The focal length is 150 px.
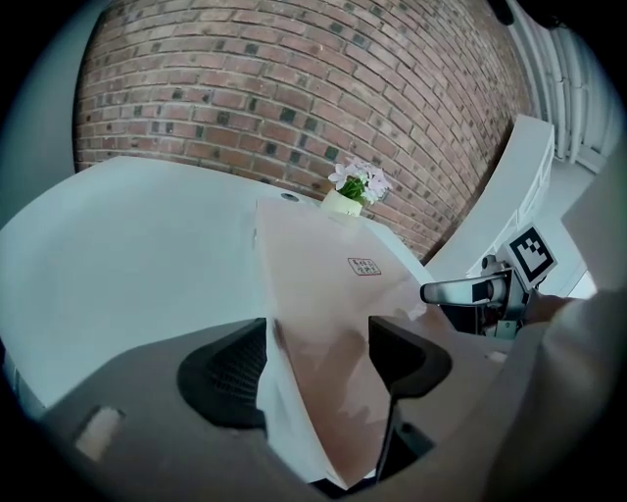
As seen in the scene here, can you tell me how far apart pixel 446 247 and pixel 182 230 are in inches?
48.73

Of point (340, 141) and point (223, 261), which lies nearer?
point (223, 261)

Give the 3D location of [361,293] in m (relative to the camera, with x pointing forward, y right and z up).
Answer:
(0.120, 0.039, -0.040)

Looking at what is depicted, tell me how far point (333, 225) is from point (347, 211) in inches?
9.99

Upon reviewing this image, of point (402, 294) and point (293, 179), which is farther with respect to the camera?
point (293, 179)

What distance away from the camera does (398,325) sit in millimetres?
67

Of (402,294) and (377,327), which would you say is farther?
(402,294)

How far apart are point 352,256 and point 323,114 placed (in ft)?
1.56

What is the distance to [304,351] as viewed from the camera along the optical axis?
0.08 metres

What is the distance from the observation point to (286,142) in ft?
1.34

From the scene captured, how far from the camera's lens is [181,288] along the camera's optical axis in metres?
0.13

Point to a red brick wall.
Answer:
(294, 88)

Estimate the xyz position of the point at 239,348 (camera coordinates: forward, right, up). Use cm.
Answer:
(5.6, -3.5, -4.7)

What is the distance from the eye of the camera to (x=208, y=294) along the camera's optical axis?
0.15 meters

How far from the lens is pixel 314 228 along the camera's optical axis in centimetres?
15.6

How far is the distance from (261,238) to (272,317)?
0.07 metres

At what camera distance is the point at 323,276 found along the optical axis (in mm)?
120

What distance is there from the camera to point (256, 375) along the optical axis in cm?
6.6
